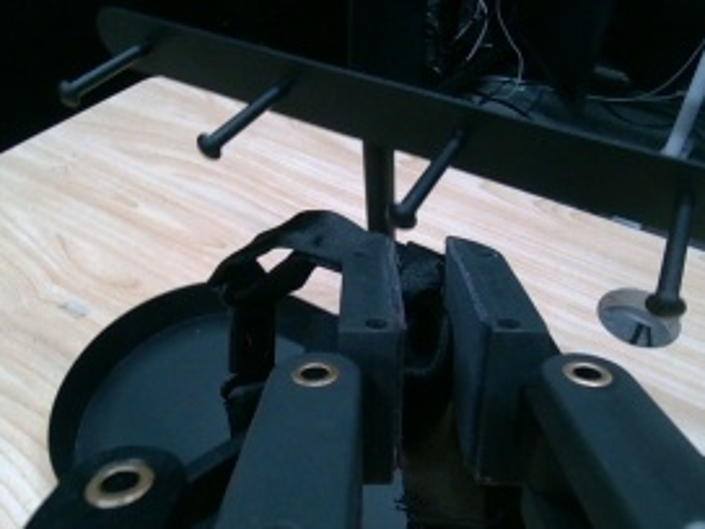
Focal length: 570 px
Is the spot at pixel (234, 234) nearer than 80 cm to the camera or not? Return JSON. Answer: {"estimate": true}
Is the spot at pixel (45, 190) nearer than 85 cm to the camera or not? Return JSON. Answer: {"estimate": true}
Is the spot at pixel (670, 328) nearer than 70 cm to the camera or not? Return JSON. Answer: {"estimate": true}
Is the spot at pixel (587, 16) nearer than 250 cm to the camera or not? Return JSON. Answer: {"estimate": true}
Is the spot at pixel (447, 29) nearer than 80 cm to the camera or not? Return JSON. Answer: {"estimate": false}
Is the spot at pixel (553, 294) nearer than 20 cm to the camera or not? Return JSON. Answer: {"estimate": false}
